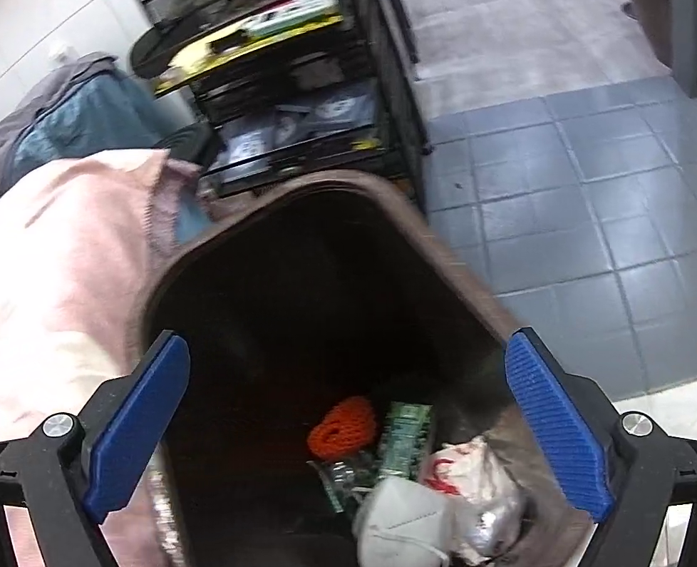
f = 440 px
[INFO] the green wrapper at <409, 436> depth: 43.6 centimeters
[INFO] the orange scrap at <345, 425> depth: 46.9 centimeters
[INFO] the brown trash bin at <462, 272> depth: 22.5 centimeters
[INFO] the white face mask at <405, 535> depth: 34.9 centimeters
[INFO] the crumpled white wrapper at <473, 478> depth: 39.9 centimeters
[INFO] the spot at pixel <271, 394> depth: 42.6 centimeters
